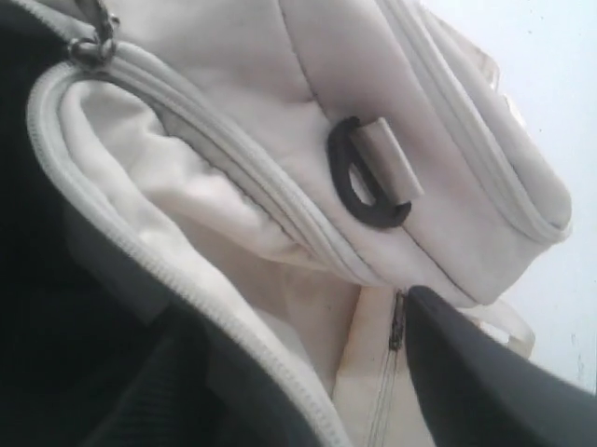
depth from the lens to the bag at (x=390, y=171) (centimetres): 19
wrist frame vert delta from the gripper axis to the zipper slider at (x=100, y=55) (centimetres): up by 7
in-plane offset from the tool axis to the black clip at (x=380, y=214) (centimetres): right by 3, up by 0
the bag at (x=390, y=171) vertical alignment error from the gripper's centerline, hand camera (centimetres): up by 2
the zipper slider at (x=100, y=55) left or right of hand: left
